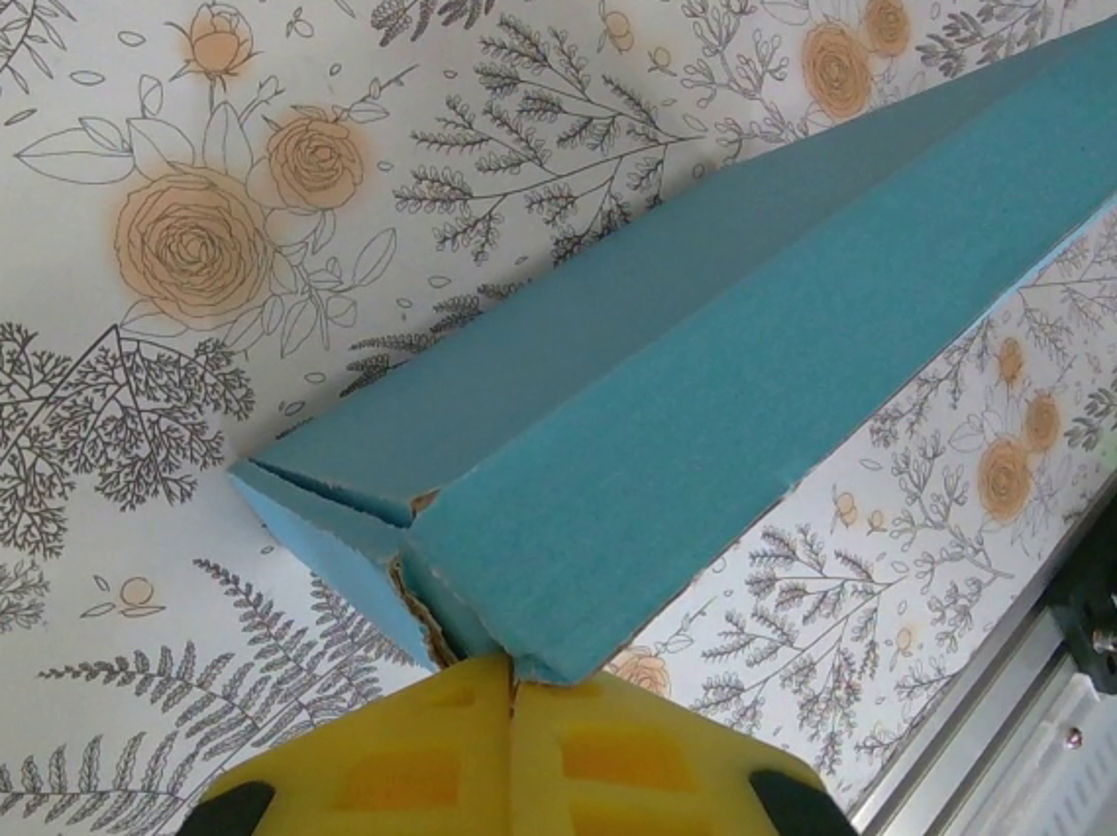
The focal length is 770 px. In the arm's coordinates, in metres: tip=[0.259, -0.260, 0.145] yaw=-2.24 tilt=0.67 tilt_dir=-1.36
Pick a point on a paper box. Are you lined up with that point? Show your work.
Paper box: at (705, 391)
Spot straight below the gripper: (294, 560)
Gap right in the image ≈ 0.029 m
Gap up in the image ≈ 0.037 m
Image right, in the arm's axes = (cos(yaw), sin(yaw)) = (cos(-2.24), sin(-2.24)) = (-0.620, -0.784)
Image up, in the arm's axes = (-sin(yaw), cos(yaw)) = (0.784, -0.620)
Move = gap right · image right + gap up · image up = 0.029 · (-0.620, -0.784) + 0.037 · (0.784, -0.620) = (0.011, -0.046) m
Target = tip + move = (0.259, -0.260) + (0.011, -0.046) = (0.270, -0.306) m
Distance to move = √(0.011² + (-0.046)²) = 0.047 m
Lined up (within 0.02 m)? 0.047 ≥ 0.02, so no
